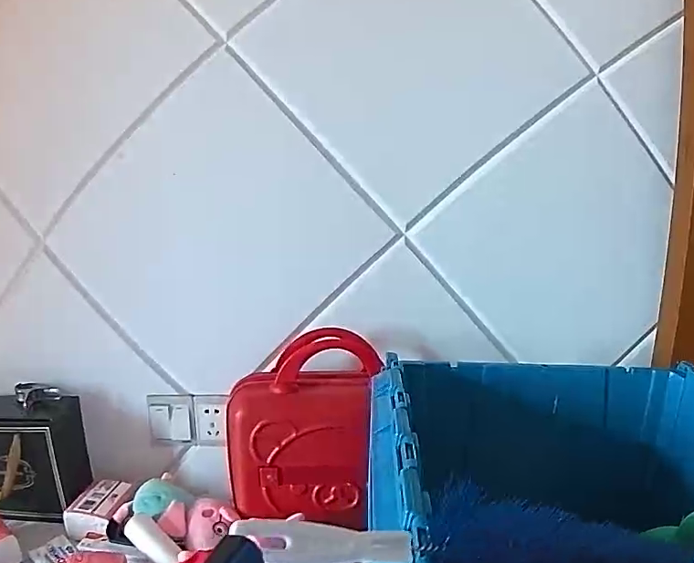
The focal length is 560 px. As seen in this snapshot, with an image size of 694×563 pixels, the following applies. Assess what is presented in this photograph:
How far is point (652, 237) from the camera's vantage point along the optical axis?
0.847 meters

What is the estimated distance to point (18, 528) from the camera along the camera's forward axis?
734 millimetres

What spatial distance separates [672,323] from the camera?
2.516 ft

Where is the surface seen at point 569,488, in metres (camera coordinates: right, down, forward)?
(0.281, 0.264, 0.642)

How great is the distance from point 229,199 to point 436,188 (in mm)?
307

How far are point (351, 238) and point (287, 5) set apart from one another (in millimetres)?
380

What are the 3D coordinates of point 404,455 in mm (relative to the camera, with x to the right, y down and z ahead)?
(39, 120, 375)

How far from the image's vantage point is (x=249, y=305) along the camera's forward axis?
846 millimetres

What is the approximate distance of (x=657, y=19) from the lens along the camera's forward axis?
793 mm

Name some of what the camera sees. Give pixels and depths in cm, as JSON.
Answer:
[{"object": "black box", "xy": [11, 453], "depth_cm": 72.7}, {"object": "red case", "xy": [303, 435], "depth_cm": 69.8}, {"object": "blue crate", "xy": [659, 426], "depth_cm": 62.6}, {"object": "blue bristle brush", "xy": [550, 545], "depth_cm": 29.2}]

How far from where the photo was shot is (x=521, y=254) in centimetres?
84.7

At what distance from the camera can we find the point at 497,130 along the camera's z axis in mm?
821

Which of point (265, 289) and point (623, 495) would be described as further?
point (265, 289)

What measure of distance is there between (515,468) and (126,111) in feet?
2.506

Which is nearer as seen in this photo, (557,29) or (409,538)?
(409,538)

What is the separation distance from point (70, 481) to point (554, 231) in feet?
2.852

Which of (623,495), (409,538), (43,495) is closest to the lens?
(409,538)

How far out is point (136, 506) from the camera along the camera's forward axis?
0.714 meters
